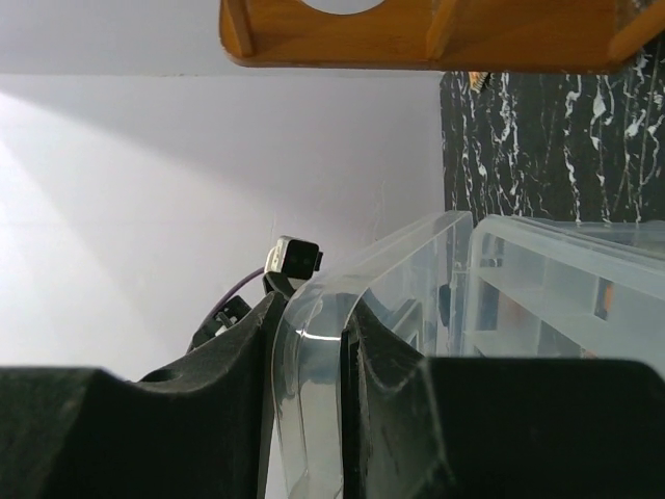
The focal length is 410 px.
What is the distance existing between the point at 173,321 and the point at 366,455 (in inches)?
29.65

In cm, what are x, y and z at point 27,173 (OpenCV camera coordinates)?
(-58.3, -15.3, 77.1)

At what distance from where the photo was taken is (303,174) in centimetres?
79.1

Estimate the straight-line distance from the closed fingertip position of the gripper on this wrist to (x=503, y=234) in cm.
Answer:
14.2

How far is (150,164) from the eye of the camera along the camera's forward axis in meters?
0.781

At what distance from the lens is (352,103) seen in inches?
31.80

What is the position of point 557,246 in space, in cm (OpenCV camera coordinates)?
(10.1, -0.3, 18.4)

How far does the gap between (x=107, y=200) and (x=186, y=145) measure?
0.597 ft

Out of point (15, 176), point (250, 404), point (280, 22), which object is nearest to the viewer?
point (250, 404)

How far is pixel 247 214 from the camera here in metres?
0.780

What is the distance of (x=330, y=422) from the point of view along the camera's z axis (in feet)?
0.368

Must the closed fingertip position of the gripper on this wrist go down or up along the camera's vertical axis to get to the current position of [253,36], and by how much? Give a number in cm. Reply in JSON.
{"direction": "up", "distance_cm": 16.7}

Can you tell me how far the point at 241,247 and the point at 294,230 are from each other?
0.105m

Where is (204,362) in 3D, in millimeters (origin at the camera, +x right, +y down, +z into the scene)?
(-26, 22, 81)

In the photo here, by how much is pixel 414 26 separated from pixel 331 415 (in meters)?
0.282

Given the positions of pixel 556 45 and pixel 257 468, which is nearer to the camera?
pixel 257 468

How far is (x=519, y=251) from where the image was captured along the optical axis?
22.1 cm

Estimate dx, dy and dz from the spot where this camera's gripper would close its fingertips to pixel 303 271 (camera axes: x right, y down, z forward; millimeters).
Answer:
(-23, 3, 292)

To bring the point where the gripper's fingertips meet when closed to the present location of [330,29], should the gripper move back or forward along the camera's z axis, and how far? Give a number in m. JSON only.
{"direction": "forward", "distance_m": 0.141}

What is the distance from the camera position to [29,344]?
743 millimetres

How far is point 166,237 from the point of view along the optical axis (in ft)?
2.526

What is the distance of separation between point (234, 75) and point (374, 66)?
0.598m

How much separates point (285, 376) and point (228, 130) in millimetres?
758

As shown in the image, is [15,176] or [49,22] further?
[15,176]

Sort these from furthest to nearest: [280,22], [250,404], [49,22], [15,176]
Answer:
[15,176] > [49,22] > [280,22] > [250,404]

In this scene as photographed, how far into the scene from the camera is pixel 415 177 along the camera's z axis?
798 millimetres

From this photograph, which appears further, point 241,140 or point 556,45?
point 241,140
